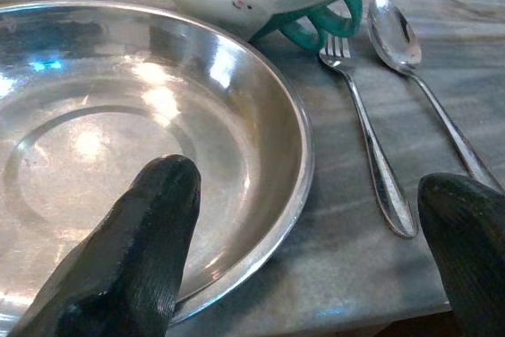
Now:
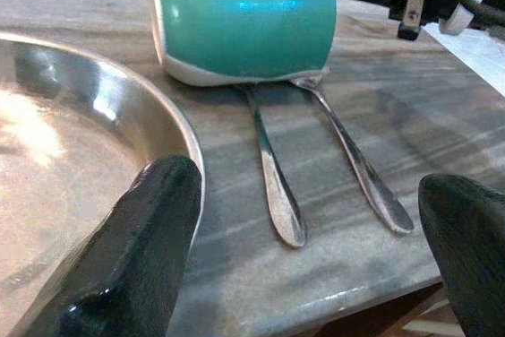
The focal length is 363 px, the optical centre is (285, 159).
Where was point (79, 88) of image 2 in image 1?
[199, 58]
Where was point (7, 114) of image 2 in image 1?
[135, 81]
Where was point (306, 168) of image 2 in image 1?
[409, 153]
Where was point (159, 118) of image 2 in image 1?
[271, 91]
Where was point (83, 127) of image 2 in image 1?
[199, 94]
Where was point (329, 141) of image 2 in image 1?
[432, 128]
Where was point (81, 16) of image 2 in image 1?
out of view
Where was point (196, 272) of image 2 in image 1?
[301, 246]
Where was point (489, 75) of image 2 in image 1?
out of view
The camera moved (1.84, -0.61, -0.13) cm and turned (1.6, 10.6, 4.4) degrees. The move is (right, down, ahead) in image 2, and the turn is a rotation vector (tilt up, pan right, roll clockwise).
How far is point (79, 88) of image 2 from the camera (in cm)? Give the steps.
Same point in image 1: (199, 58)
Lens distortion: small
Without the rotation = (199, 58) rotated by (-1.6, -10.6, -4.4) degrees = (117, 73)
Parallax in x = 117 − 79 = 38 px
Pixels from centre = 117 − 285 = -168 px
Depth = (focal length × move right − pixels from centre × move ahead) / parallax = (363 × 1.84 − (-168) × (-0.13)) / 38 = (667.92 − 21.84) / 38 = 646.08 / 38 = 17.0 cm
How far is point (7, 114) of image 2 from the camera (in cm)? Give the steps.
Same point in image 1: (135, 81)
Lens distortion: small
Without the rotation = (135, 81) rotated by (-1.6, -10.6, -4.4) degrees = (44, 100)
Parallax in x = 44 − 7 = 37 px
Pixels from centre = 44 − 285 = -241 px
Depth = (focal length × move right − pixels from centre × move ahead) / parallax = (363 × 1.84 − (-241) × (-0.13)) / 37 = (667.92 − 31.33) / 37 = 636.59 / 37 = 17.2 cm
